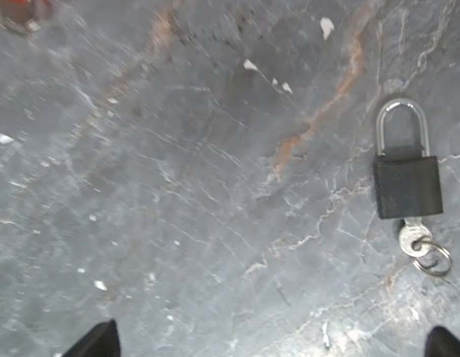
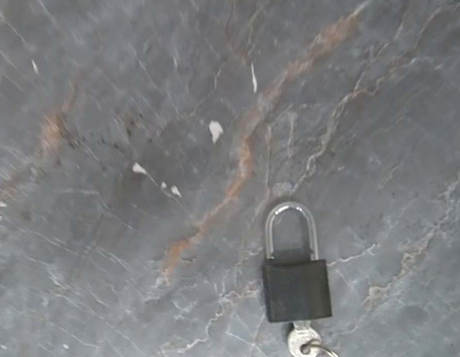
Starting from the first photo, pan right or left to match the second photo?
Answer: right
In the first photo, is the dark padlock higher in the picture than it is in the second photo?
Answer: yes
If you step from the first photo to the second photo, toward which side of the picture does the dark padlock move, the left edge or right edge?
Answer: left edge
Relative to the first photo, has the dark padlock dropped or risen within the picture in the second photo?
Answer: dropped
